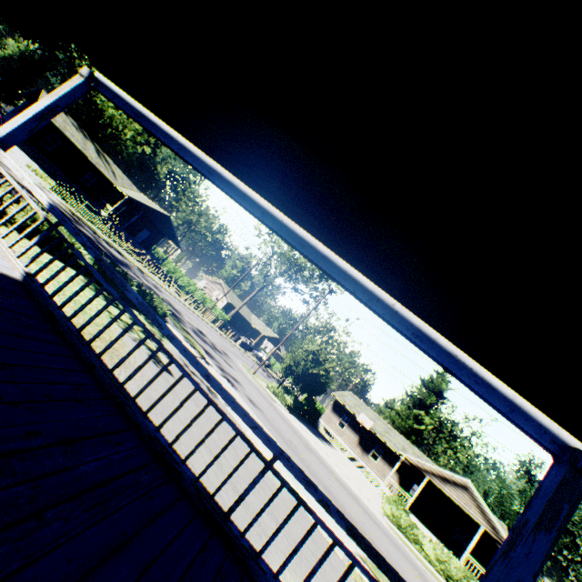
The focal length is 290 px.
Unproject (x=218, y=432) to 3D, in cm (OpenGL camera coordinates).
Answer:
(-217, -424, -873)

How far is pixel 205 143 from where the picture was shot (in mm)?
4699

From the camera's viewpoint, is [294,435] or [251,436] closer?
[251,436]

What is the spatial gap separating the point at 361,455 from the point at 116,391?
3697cm

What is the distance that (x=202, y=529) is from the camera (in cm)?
307

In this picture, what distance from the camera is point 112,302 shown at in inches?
169

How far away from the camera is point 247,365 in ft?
109

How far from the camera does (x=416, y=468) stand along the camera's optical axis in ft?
97.8

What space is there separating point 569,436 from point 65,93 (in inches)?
384

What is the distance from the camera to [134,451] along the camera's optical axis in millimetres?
3244

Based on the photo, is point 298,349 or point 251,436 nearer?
point 251,436

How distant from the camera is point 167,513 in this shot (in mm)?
2875

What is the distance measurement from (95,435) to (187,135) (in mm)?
4640

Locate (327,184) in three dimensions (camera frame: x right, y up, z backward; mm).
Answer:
(393, 1140, -3104)

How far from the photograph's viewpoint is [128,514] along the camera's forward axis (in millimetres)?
2504

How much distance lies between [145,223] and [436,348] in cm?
4798

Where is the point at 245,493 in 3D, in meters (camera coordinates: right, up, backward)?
(-0.53, -2.35, -3.38)

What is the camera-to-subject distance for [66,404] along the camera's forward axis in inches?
119

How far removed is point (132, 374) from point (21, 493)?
1998 mm

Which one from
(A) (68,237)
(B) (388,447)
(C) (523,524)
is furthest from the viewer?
(B) (388,447)

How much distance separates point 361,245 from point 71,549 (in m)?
3.63

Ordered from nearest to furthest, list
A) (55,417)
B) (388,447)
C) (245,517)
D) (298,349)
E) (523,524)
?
(55,417)
(523,524)
(245,517)
(298,349)
(388,447)

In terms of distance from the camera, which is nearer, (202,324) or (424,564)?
(424,564)
